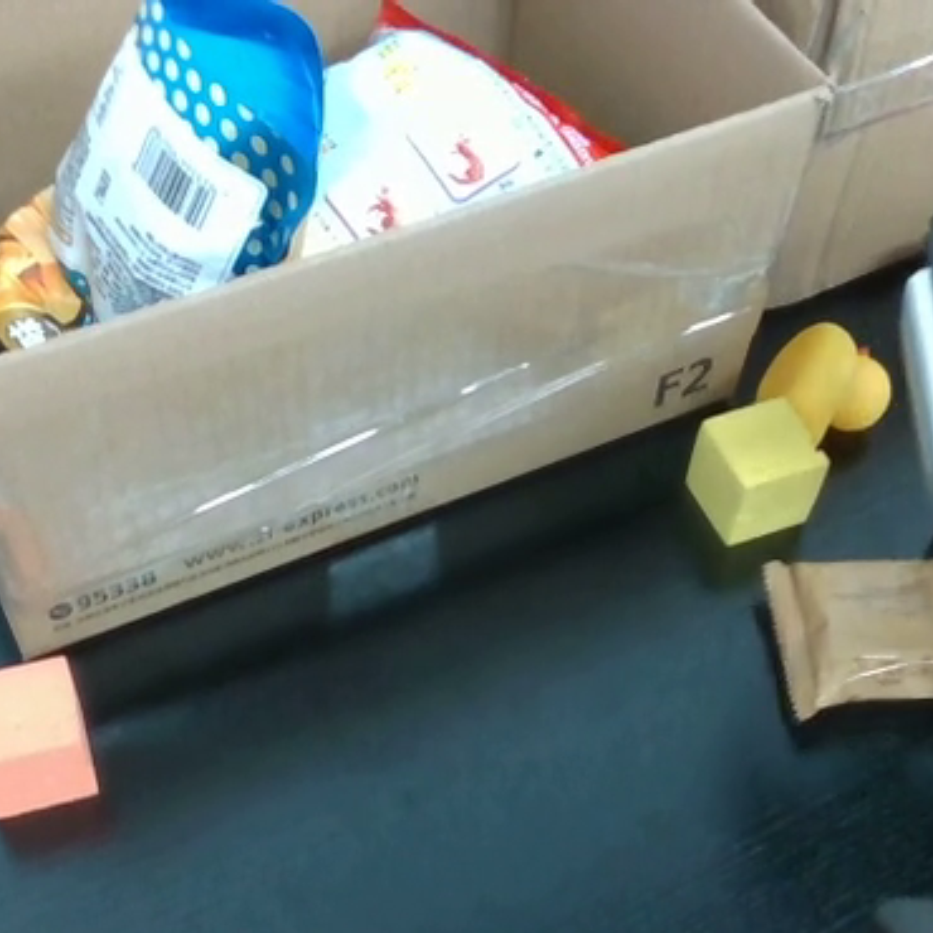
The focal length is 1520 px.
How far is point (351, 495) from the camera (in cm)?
56.7
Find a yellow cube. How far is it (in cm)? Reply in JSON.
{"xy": [755, 480], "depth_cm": 58.0}
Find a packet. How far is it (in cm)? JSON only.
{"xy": [866, 631], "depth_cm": 56.4}
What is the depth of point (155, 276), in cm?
50.9
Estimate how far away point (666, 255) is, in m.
0.541
